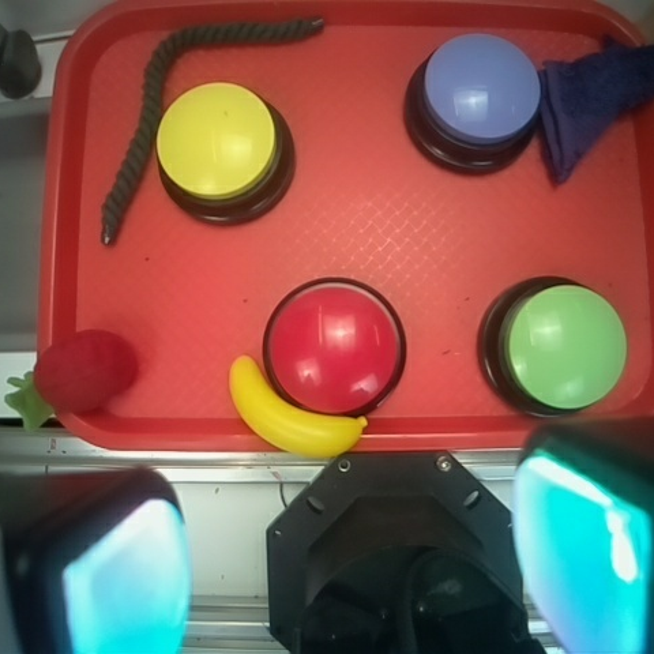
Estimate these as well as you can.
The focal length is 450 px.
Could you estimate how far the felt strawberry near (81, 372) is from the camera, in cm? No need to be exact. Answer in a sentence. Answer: Along the camera's viewing axis, the felt strawberry near (81, 372) is 24 cm out.
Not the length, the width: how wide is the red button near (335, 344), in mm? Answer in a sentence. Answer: The span of the red button near (335, 344) from edge to edge is 78 mm.
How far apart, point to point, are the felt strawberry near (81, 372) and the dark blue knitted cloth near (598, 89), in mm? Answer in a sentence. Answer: A string stretched from the felt strawberry near (81, 372) to the dark blue knitted cloth near (598, 89) would measure 354 mm.
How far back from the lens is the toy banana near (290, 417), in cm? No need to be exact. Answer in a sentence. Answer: The toy banana near (290, 417) lies at roughly 25 cm from the camera.
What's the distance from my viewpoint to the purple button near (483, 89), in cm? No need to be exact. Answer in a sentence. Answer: In this image, the depth of the purple button near (483, 89) is roughly 26 cm.
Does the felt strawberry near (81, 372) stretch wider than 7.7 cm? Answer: no
